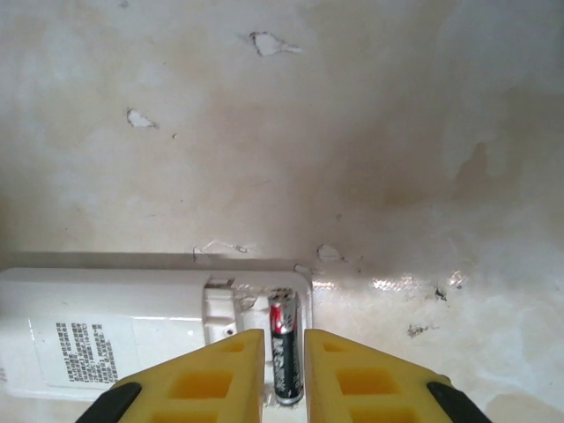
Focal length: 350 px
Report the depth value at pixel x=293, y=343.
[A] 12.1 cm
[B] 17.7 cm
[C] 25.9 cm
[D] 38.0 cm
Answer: A
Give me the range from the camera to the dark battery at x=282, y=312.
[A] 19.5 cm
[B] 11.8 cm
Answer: B
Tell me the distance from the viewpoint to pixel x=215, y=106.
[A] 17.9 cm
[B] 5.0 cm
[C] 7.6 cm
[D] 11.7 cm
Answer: D
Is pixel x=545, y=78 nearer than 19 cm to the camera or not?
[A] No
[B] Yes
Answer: B
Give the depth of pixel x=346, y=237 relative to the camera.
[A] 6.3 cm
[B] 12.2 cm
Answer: B
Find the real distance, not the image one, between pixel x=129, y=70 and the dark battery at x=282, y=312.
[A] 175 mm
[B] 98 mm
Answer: B
